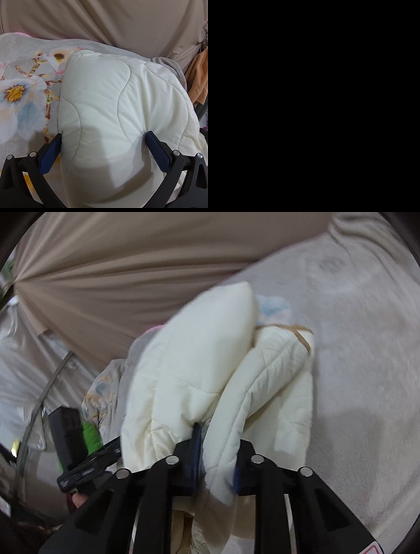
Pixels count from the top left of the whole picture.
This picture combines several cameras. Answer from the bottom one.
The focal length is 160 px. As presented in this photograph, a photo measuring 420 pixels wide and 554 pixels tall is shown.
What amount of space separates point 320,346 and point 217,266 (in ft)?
1.362

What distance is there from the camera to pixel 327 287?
189 millimetres

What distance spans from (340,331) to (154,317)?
666 mm

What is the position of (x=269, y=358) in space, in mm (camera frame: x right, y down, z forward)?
(43, -25, 113)

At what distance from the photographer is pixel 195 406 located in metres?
0.115

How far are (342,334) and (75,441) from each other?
39.6cm

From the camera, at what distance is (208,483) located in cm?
8.5

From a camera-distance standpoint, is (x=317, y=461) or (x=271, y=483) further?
(x=317, y=461)

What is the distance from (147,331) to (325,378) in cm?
71.9

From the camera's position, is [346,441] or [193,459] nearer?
[193,459]

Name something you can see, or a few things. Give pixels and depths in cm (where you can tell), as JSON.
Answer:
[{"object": "grey blanket", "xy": [354, 343]}, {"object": "coat", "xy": [262, 391], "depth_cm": 11.1}]

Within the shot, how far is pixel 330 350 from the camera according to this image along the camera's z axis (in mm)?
167

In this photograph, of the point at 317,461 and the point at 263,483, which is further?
the point at 317,461

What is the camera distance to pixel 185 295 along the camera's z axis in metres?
0.511

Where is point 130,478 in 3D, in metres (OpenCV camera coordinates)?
(-0.040, 0.043, 0.065)

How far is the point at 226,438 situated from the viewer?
0.094 m

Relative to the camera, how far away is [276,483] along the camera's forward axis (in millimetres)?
61

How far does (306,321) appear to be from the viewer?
210 mm
